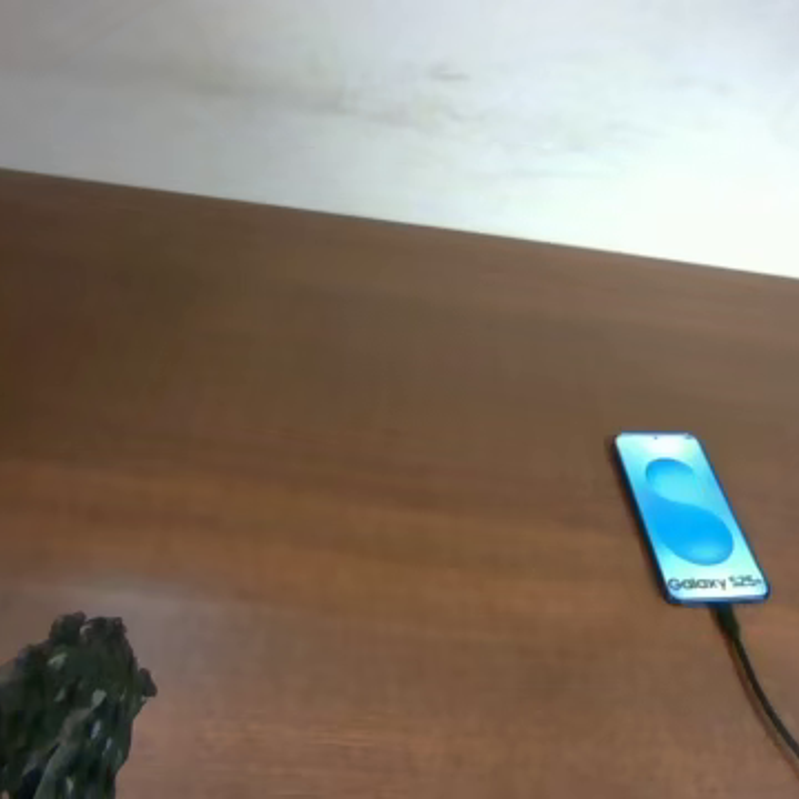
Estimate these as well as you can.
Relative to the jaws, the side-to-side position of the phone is one hundred fifty-seven millimetres to the right.
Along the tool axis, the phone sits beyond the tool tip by three hundred thirty-seven millimetres.
